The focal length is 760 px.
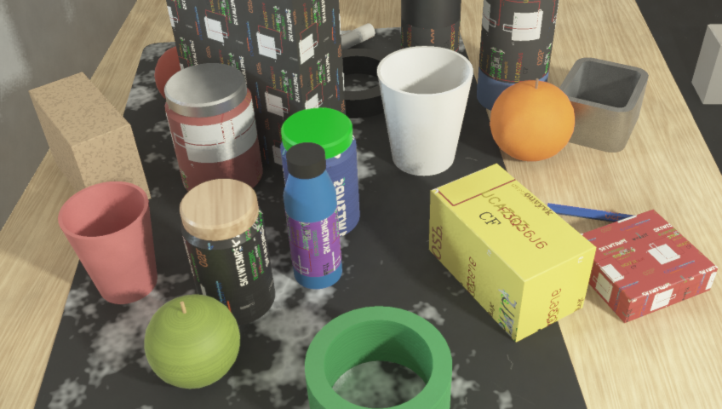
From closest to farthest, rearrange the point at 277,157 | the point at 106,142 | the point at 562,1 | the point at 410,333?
the point at 410,333 < the point at 106,142 < the point at 277,157 < the point at 562,1

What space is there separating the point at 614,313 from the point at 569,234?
85mm

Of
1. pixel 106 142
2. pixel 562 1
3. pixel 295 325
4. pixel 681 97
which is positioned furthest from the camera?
pixel 562 1

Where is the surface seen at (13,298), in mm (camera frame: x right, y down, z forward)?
(-299, 81, 657)

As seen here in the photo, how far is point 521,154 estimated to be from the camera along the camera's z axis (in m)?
0.743

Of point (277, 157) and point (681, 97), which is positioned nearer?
point (277, 157)

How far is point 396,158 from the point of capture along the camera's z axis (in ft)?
2.512

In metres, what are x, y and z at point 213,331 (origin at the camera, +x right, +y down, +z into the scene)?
(-0.106, 0.090, 0.546)

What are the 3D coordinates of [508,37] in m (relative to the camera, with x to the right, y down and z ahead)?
(0.150, -0.169, 0.777)

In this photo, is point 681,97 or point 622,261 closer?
point 622,261

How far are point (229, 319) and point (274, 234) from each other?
153 mm

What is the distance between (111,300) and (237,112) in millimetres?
197

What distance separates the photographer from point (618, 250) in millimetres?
634

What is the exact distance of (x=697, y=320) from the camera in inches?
24.03

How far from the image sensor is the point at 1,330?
2.068 ft

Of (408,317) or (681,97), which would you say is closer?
(408,317)

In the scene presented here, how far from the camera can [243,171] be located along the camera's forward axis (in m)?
0.726

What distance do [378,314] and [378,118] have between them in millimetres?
329

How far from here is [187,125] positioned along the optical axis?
0.681m

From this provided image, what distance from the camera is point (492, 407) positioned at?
0.555 metres

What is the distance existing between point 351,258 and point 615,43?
19.29 inches

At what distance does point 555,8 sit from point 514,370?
0.384 metres

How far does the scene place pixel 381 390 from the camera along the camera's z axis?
0.570 meters
